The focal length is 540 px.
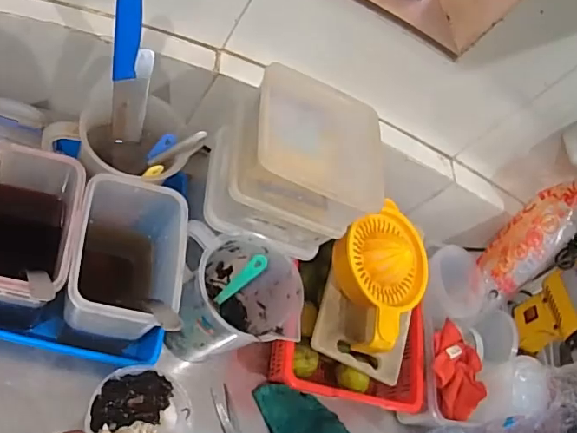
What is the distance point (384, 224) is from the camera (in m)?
0.70

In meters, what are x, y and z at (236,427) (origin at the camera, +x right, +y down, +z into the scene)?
(-0.059, 0.265, 0.637)

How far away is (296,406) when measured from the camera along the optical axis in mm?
680

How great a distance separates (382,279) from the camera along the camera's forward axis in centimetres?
66.3

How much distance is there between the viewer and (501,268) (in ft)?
2.75

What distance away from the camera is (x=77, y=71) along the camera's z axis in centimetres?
62.7

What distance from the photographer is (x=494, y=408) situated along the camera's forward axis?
716 millimetres

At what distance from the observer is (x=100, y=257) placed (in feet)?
1.87

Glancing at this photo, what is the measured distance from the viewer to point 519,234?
0.83 m

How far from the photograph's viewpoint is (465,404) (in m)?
0.73
